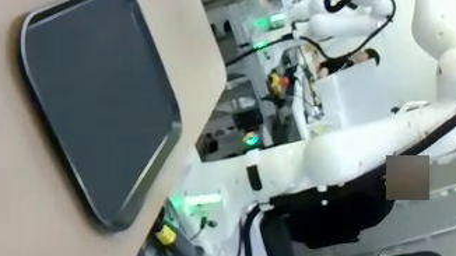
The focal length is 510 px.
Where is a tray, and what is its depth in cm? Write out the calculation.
Pixel: (102, 98)
Edges: (65, 0), (144, 203)
Apparent size = √((144 − 65)² + (203 − 0)²) = 218 px
Physical size ≈ 26.8 cm
Distance = focal length × physical size / apparent size = 510 × 26.8 / 218 = 62.7 cm
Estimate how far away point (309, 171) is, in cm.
102.0
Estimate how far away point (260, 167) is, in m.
1.08
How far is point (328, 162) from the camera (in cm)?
99.0
